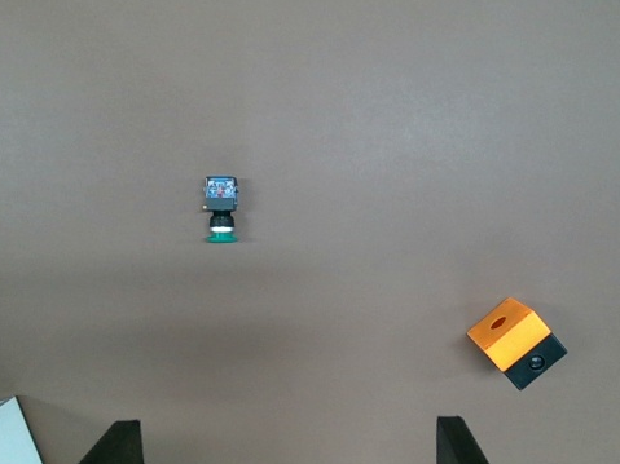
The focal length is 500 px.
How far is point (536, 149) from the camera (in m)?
0.61
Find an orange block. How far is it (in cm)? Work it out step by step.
Pixel: (510, 330)
Edges: (486, 352), (534, 311)
Apparent size = √((534 - 486)² + (352 - 311)²) = 63 px
Actual size ≈ 7.1 cm
Distance = focal length × actual size / apparent size = 500 × 7.1 / 63 = 56.3 cm
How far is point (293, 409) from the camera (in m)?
0.66
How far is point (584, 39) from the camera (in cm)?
59.6
